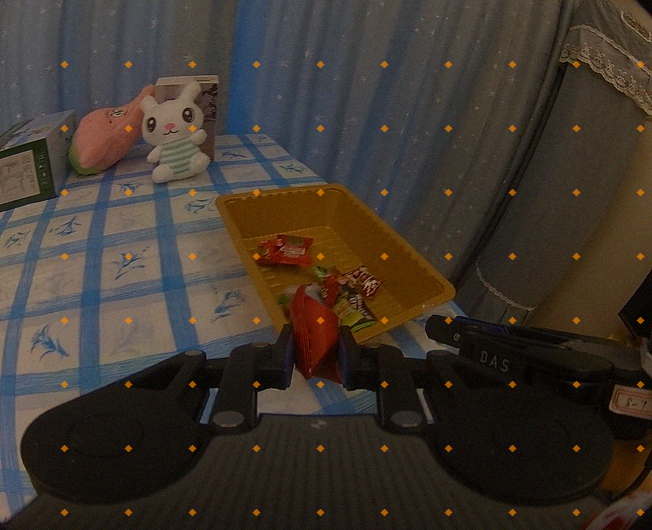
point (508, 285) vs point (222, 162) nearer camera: point (222, 162)
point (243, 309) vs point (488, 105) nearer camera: point (243, 309)
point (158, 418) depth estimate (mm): 55
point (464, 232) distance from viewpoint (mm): 1246
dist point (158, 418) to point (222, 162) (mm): 655
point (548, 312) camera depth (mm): 1092
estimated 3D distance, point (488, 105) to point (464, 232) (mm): 568
